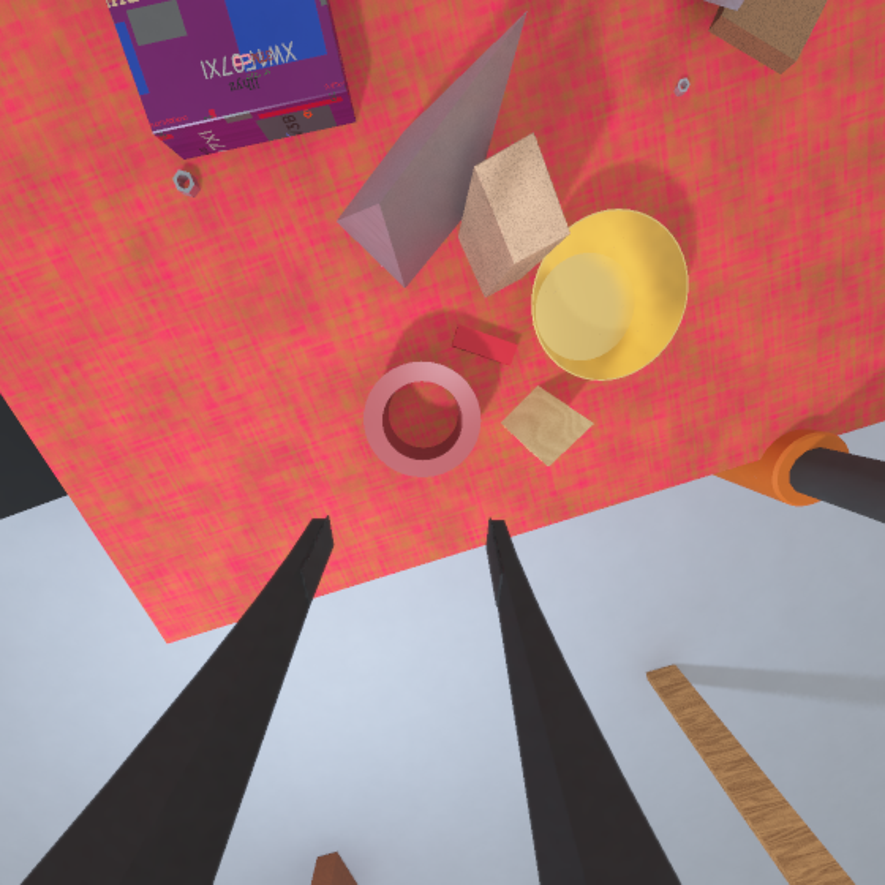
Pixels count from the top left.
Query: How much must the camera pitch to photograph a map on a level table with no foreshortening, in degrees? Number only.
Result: 14
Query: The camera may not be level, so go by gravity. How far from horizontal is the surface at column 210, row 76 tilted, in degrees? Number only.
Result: 0
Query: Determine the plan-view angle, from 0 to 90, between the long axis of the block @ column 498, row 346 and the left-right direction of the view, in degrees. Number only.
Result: 18
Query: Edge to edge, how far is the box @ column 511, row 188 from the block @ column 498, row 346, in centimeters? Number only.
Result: 3.3
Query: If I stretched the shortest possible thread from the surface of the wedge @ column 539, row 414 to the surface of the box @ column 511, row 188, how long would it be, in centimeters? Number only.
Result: 10.5
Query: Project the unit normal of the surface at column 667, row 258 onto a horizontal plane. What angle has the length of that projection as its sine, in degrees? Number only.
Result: 70
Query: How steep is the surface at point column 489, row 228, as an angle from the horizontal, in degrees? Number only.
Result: 90
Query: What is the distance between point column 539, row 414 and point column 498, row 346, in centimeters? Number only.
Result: 8.1
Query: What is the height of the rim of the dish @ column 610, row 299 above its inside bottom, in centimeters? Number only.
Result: 4.7
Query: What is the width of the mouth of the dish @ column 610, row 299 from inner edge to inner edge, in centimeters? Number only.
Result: 13.8
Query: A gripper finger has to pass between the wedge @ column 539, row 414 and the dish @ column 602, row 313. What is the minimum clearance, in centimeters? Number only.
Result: 3.0
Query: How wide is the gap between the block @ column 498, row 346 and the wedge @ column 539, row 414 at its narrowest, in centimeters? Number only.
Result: 3.9
